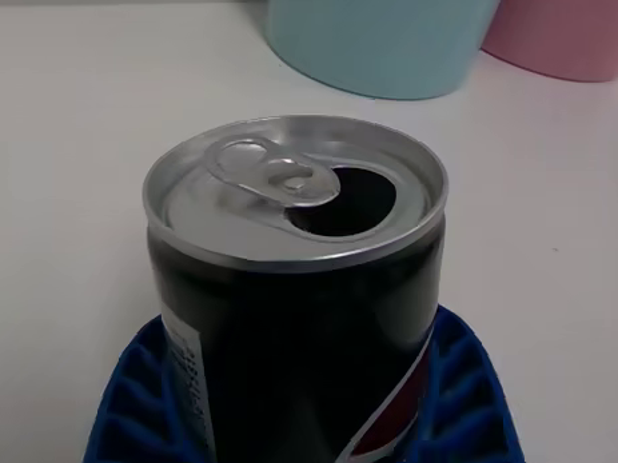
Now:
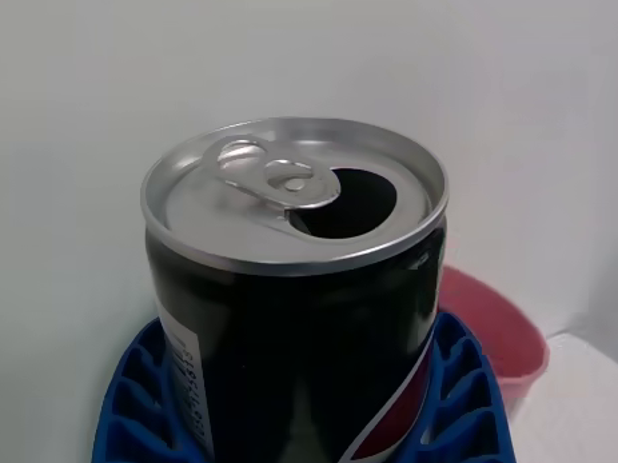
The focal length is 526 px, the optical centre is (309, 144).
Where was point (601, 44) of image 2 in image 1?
out of view
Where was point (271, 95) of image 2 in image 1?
out of view
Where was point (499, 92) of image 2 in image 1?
out of view
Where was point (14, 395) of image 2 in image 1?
out of view
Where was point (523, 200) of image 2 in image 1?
out of view
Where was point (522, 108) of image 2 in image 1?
out of view
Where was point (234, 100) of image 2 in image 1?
out of view
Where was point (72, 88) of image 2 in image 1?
out of view
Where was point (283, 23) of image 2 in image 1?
out of view
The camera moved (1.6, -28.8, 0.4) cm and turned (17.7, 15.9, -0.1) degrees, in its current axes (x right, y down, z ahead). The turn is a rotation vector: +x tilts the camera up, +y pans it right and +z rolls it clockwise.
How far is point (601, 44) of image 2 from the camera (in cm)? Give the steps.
Match in image 1: out of view, so can't triangulate
Estimated depth ≈ 56.5 cm
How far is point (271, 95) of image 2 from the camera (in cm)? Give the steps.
Match in image 1: out of view, so can't triangulate
Estimated depth ≈ 34.7 cm
